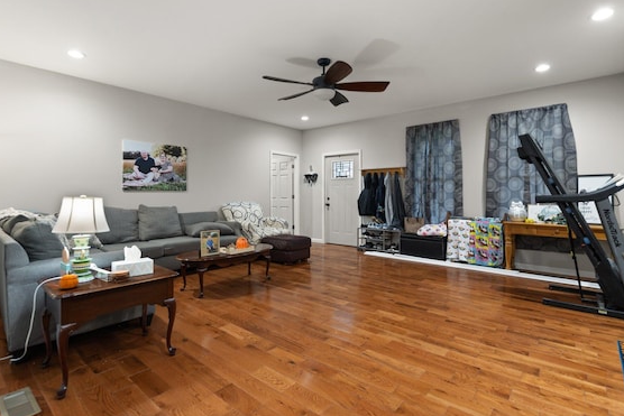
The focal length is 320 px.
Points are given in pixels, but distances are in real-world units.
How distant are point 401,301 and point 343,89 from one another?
2408 mm

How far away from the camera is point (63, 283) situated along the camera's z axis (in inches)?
75.8

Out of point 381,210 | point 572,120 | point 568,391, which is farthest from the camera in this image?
point 381,210

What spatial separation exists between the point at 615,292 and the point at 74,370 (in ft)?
14.7

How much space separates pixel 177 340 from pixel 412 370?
5.72ft

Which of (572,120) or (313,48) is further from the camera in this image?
(572,120)

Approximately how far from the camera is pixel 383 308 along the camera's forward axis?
3214 millimetres

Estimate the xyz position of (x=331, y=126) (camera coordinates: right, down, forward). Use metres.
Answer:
(0.44, -1.85, 7.22)

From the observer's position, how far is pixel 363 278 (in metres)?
4.36

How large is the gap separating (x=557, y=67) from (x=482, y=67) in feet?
3.03

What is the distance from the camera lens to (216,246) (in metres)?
3.74

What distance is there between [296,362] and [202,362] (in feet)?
2.10

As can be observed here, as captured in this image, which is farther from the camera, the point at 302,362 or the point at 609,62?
the point at 609,62

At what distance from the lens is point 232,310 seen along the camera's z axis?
3.17 metres

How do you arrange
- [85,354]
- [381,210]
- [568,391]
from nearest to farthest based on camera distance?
[568,391]
[85,354]
[381,210]

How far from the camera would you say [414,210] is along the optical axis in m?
5.95

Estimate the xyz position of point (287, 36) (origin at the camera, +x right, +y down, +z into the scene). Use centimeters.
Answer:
(-24, -171, 317)

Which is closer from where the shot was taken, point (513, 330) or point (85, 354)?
point (85, 354)

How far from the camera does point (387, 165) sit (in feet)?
21.0

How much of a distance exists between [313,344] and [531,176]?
4.24 meters

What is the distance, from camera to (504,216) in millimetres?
4857

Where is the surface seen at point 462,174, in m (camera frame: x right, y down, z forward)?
(2.54, -0.57, 5.42)

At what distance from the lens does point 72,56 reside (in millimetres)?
3624
